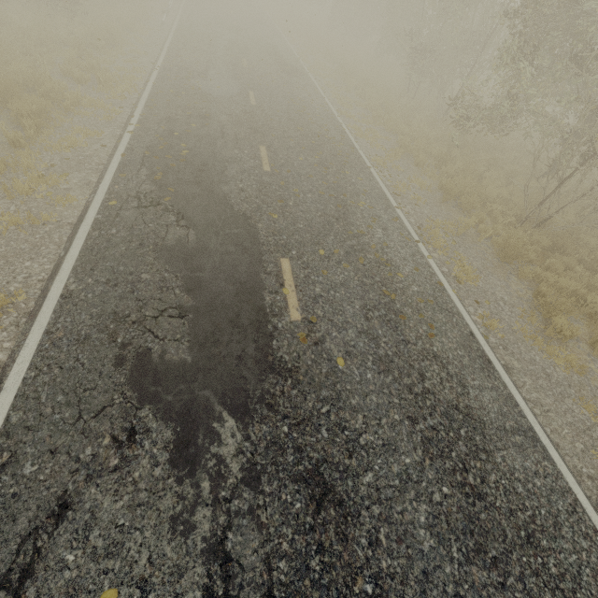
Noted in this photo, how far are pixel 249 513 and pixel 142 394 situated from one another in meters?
1.88

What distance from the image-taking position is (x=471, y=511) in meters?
3.63

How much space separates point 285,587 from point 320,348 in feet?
8.96

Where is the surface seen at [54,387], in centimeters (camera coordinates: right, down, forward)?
(-298, 108, 365)

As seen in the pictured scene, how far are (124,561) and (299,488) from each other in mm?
1759

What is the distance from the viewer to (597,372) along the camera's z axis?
19.8 feet

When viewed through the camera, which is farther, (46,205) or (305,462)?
(46,205)

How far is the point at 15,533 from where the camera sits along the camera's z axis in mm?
2775

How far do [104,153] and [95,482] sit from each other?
24.7 feet

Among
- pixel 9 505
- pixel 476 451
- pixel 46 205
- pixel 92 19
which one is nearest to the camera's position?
pixel 9 505

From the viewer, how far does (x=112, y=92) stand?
32.6ft

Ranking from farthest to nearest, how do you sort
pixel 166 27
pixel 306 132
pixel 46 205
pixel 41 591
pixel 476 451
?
pixel 166 27 > pixel 306 132 > pixel 46 205 > pixel 476 451 > pixel 41 591

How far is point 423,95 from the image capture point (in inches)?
707

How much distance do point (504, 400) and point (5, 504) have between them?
21.4 feet

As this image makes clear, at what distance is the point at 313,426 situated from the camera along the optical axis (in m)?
3.88

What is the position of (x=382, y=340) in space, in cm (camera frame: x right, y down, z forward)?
(142, 71, 508)

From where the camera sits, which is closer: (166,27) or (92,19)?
(92,19)

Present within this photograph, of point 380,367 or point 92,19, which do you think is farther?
point 92,19

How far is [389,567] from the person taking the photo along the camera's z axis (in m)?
3.10

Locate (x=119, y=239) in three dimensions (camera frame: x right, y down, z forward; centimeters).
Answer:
(-328, -108, 545)

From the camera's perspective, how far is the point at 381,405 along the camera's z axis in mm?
4277

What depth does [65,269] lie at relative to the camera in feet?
15.9

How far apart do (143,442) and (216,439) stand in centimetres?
81
